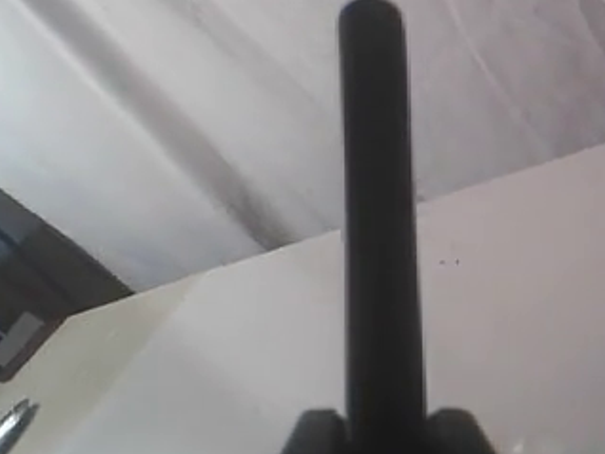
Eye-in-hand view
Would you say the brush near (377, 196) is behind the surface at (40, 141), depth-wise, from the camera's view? No.
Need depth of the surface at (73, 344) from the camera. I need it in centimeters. 185.1 cm.
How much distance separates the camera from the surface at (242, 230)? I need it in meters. 1.486 m.
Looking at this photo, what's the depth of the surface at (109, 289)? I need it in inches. 105.4 in.
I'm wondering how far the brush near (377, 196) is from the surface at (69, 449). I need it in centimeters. 109.9 cm.
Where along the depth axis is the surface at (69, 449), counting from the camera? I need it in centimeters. 114.5 cm.
